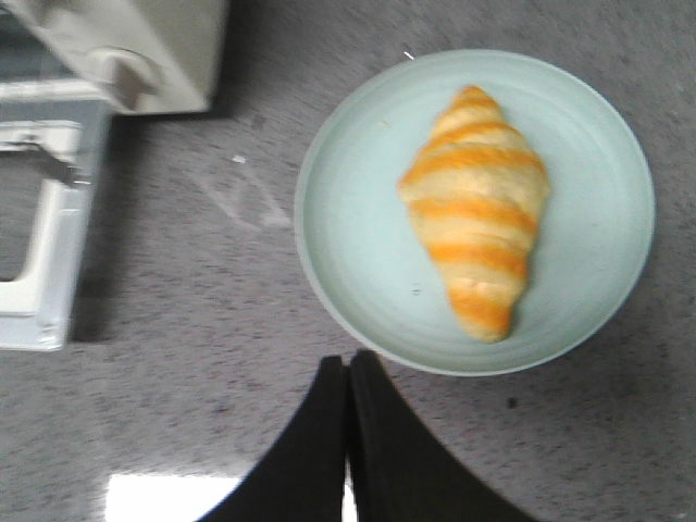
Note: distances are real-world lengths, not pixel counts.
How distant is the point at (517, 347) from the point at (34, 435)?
Approx. 11.9 inches.
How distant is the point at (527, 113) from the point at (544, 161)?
Approx. 1.3 inches.
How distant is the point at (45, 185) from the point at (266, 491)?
Approx. 15.8 inches.
